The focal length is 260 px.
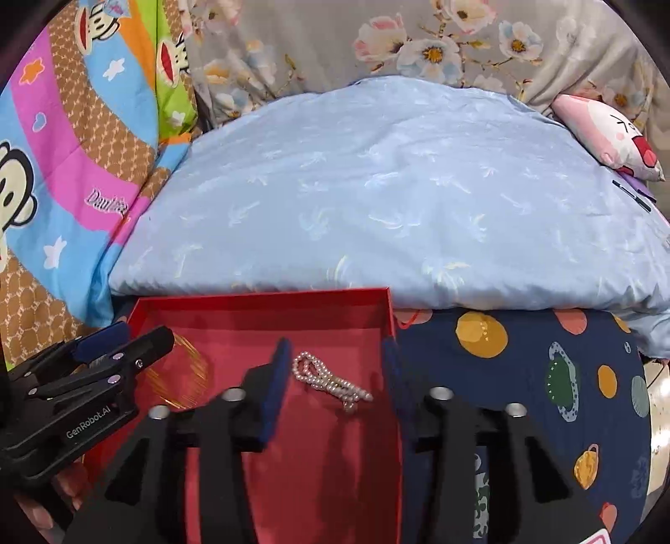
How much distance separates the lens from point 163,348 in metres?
0.13

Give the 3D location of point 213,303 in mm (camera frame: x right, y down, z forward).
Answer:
(-101, 18, 196)

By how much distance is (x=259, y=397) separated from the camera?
76mm

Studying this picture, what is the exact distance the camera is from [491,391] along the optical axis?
0.15 meters

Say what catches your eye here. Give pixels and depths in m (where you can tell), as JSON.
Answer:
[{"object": "pearl bracelet", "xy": [330, 381]}, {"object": "small gold clasp", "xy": [349, 404], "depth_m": 0.162}, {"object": "dark spotted sheet", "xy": [523, 376], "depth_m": 0.153}]

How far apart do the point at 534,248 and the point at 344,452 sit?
0.24 m

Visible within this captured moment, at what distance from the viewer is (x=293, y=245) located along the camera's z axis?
0.776 feet

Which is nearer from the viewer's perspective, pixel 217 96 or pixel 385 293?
pixel 385 293

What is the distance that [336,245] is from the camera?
22.7 centimetres

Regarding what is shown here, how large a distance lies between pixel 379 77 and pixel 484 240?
773 mm

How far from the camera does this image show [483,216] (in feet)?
0.76

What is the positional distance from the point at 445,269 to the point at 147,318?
281mm

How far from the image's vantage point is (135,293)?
25.6 centimetres

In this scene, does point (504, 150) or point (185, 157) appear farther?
point (185, 157)

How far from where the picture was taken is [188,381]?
191 mm

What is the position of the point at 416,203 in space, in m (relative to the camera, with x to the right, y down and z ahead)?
(0.085, -0.083, 0.256)

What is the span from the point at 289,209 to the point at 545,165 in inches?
17.72

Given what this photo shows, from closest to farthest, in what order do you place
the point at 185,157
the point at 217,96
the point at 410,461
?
the point at 410,461, the point at 185,157, the point at 217,96
